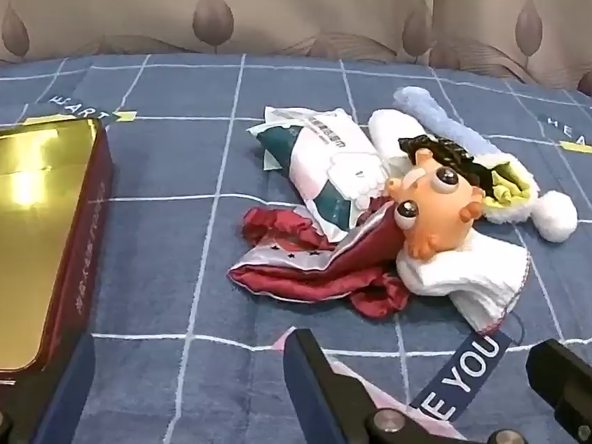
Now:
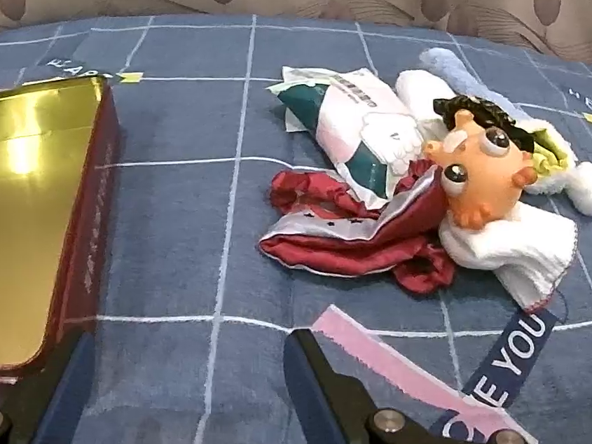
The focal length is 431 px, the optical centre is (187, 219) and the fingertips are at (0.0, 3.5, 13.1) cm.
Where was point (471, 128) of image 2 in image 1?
[430, 165]
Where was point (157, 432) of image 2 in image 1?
[132, 434]
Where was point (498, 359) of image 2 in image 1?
[448, 377]
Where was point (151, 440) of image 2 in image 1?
[126, 441]
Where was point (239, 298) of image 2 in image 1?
[208, 322]
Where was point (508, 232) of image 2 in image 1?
[456, 262]
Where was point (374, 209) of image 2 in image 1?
[335, 242]
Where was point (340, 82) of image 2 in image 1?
[314, 124]
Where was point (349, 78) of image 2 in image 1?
[323, 119]
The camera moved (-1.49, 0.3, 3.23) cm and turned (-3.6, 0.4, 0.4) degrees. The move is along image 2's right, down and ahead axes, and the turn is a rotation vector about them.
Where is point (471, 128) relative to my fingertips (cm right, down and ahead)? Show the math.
Same point in image 1: (430, 165)
Lens distortion: too large to triangulate
Depth by eye ~ 21.2 cm
Right of the camera ~ 17.0 cm
Down from the camera ~ -5.5 cm
From the fingertips = (right, down, depth) - fingertips = (17.0, -5.5, 21.2) - (0.0, 3.5, 13.1) = (17.0, -9.0, 8.1) cm
If I closed now, would that point be between the fingertips? no
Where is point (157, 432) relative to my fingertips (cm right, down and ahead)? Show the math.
Same point in image 1: (132, 434)
Lens distortion: too large to triangulate
Depth by eye ~ 16.6 cm
Right of the camera ~ -1.3 cm
Down from the camera ~ 9.0 cm
From the fingertips = (right, down, depth) - fingertips = (-1.3, 9.0, 16.6) - (0.0, 3.5, 13.1) = (-1.3, 5.5, 3.5) cm
If I closed now, would that point be between the fingertips? no
